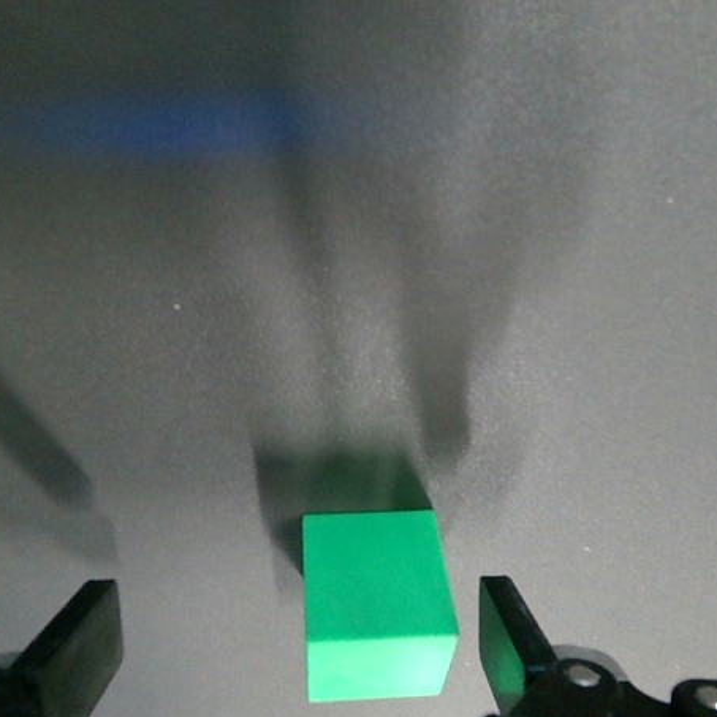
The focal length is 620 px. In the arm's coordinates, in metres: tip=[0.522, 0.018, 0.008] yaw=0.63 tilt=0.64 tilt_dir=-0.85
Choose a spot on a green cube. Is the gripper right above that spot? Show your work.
Green cube: at (375, 599)
Going straight down, the gripper lands at: (301, 618)
Error right in the picture: about 0.019 m
Error up in the picture: about 0.022 m
Picture right, in the arm's axes = (cos(yaw), sin(yaw)) = (cos(0.63), sin(0.63)) = (0.808, 0.589)
Picture up, in the arm's axes = (-sin(yaw), cos(yaw)) = (-0.589, 0.808)
Move = error right * picture right + error up * picture up = 0.019 * (0.808, 0.589) + 0.022 * (-0.589, 0.808) = (0.002, 0.029) m
Target = tip + move = (0.522, 0.018) + (0.002, 0.029) = (0.524, 0.047) m
Distance to move = sqrt(0.002^2 + 0.029^2) = 0.029 m
Lined up (within 0.02 m)? 0.029 >= 0.02, so no
